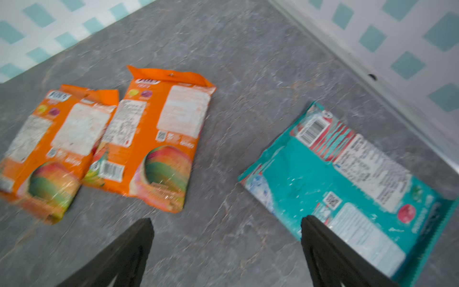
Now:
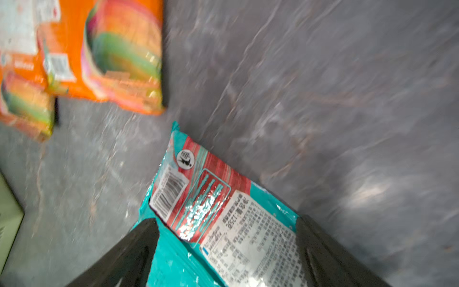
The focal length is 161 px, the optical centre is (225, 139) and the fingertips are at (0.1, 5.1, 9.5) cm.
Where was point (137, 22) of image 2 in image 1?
[182, 162]
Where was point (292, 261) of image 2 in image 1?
out of view
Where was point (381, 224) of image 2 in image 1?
out of view
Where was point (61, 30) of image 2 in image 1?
[126, 152]
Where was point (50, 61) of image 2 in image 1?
[102, 165]
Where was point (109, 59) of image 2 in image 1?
[157, 176]
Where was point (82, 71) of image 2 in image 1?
[132, 178]
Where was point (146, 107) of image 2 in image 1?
[169, 207]
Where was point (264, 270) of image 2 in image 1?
out of view
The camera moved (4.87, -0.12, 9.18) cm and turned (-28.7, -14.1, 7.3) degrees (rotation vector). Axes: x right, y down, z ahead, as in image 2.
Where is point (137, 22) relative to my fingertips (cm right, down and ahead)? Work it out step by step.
Match in image 1: (182, 162)
Lens distortion: small
Without the rotation = (182, 162) rotated by (28.7, 14.1, -7.3) degrees = (220, 82)
Parallax in x = 220 - 137 = 83 px
Pixels from centre = 220 - 225 = -5 px
Depth = (focal length · move right - pixels from centre · move ahead) / parallax = (161 · 4.87 - (-5) · 9.18) / 83 = (784.07 - (-45.9)) / 83 = 829.97 / 83 = 10.0 cm
Right of the camera ≈ -5.5 cm
Down from the camera ≈ -6.8 cm
Offset = (right, down, depth) - fingertips = (-5.5, -6.8, 10.0) - (0.1, 5.1, 9.5) = (-5.6, -11.9, 0.5) cm
Between the fingers? no
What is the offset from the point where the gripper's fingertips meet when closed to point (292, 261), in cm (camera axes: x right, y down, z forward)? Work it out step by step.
Match in image 1: out of view, so can't triangulate
Estimated depth ≈ 8.9 cm
Right of the camera ≈ 3.7 cm
Down from the camera ≈ 6.3 cm
Offset = (right, down, depth) - fingertips = (3.7, 6.3, 8.9) - (0.1, 5.1, 9.5) = (3.6, 1.2, -0.6) cm
Between the fingers? maybe
